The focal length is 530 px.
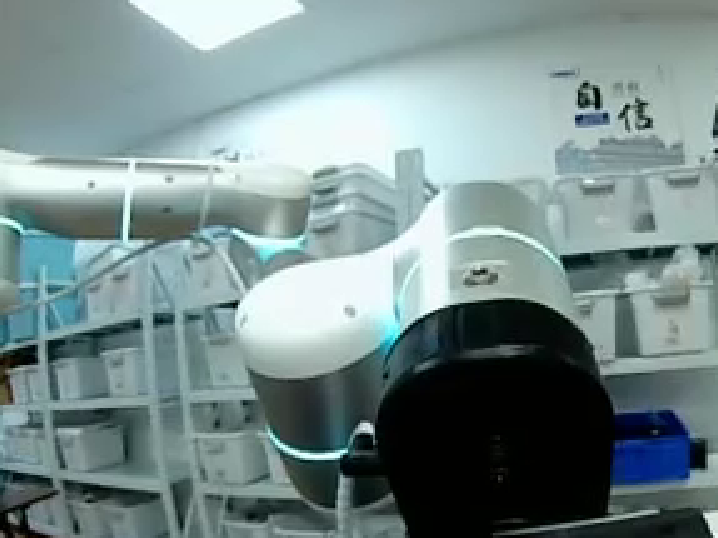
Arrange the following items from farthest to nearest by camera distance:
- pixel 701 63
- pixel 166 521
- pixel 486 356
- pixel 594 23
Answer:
pixel 166 521 > pixel 594 23 > pixel 701 63 > pixel 486 356

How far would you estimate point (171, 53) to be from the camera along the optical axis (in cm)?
254.4

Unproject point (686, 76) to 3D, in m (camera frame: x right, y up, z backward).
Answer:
(1.464, 1.005, -2.063)

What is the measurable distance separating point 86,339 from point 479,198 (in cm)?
373.4

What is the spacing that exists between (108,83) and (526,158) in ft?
7.68

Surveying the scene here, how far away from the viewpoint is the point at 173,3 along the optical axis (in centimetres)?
207.5

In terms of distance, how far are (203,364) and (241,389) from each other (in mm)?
509

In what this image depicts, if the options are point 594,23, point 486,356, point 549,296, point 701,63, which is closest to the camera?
point 486,356

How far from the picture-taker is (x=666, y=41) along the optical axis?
2127 millimetres

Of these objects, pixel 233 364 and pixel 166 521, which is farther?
pixel 166 521

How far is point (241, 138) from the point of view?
10.064 ft

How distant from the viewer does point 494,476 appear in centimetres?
13.1

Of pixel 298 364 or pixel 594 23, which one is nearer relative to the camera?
pixel 298 364

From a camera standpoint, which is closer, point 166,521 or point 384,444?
point 384,444

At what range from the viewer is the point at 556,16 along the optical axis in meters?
2.32

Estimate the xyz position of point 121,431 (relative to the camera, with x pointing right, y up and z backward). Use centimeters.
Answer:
(-156.4, -91.6, -300.8)

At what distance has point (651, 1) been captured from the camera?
2.05 metres

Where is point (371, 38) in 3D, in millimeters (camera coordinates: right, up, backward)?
(-3, 1201, -2594)

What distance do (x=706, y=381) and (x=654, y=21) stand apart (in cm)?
181.2

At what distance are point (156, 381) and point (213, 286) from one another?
0.59 m

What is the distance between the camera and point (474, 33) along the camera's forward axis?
8.283ft

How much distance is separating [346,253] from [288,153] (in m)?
1.09

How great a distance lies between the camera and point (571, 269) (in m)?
2.06
